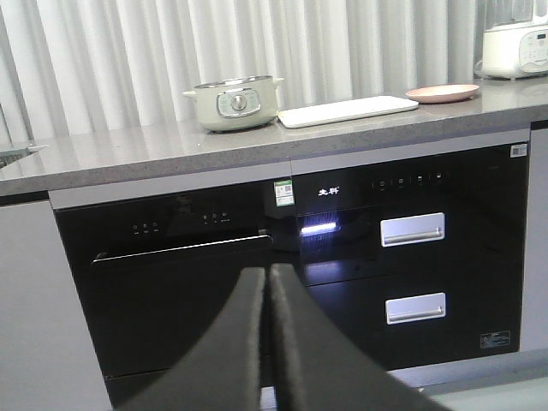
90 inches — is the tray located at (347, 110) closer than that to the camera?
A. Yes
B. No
A
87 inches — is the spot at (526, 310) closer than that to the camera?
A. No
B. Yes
B
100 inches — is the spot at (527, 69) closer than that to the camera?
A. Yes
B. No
A
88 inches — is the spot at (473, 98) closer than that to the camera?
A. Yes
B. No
A
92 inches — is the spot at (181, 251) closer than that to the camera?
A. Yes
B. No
A
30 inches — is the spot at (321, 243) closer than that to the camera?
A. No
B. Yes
A
